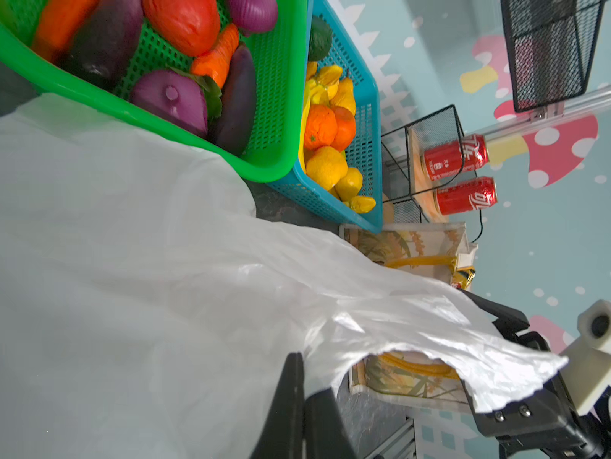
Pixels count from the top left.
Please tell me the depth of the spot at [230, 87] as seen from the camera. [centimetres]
The depth is 31.7 cm.

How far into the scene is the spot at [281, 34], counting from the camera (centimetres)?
36.5 cm, roughly.

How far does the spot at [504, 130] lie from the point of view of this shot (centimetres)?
That's 71.9 cm.

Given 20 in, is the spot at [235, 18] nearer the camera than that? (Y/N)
Y.

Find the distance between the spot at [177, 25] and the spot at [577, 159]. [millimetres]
Roughly 880 mm.

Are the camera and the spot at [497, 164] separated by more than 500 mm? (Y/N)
Y.

